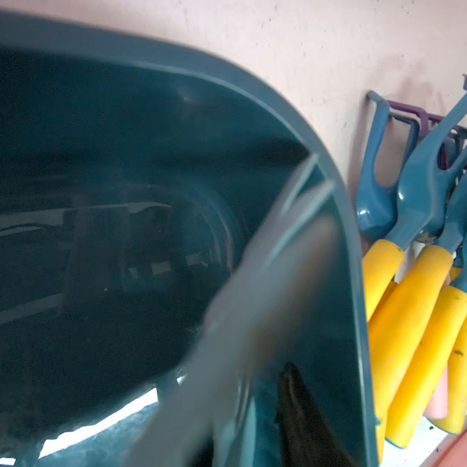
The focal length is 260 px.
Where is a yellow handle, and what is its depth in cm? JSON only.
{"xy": [425, 370], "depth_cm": 16.2}
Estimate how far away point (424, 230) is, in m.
0.155
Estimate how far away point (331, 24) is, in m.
0.152
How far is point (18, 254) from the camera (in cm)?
8.8
